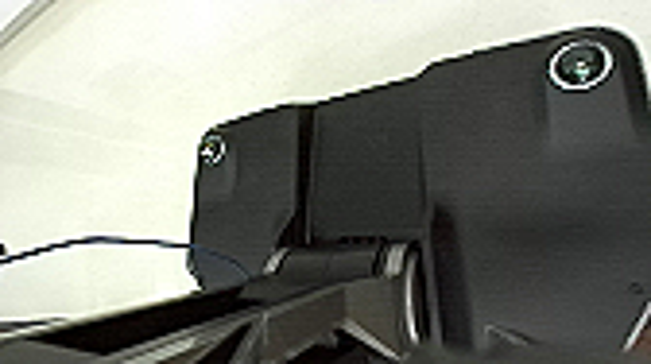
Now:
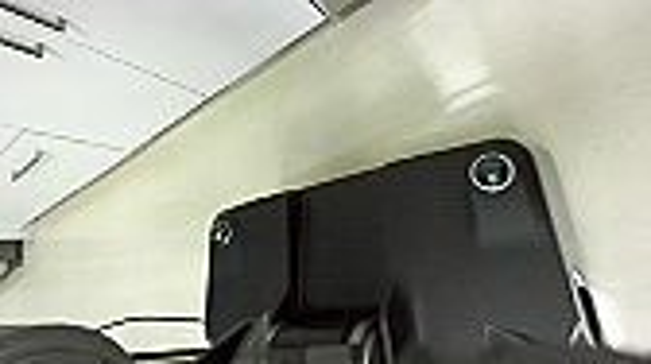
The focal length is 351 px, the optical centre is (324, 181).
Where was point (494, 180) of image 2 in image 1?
[581, 74]
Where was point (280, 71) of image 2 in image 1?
out of view
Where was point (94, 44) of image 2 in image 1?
out of view
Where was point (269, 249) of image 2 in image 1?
[272, 168]
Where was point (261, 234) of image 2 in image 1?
[263, 151]
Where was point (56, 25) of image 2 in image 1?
out of view
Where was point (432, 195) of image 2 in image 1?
[492, 96]
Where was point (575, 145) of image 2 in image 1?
hidden
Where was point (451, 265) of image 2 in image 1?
[514, 178]
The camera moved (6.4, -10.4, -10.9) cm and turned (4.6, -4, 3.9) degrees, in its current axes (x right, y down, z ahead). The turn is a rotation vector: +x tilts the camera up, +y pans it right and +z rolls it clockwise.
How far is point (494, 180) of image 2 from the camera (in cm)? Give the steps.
Match in image 1: (581, 74)
Lens distortion: small
Corrected for the turn = (581, 74) rotated by (-4.6, 4, -3.9) degrees = (607, 81)
Parallax in x = 607 - 494 = 113 px
Pixels from centre = 607 - 324 = 283 px
Depth = (focal length × move right - pixels from centre × move ahead) / parallax = (351 × 6.4 - 283 × (-10.9)) / 113 = (2246.4 - (-3084.7)) / 113 = 5331.1 / 113 = 47.2 cm
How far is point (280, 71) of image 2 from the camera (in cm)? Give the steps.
Match in image 1: out of view, so can't triangulate
Depth ≈ 111.9 cm
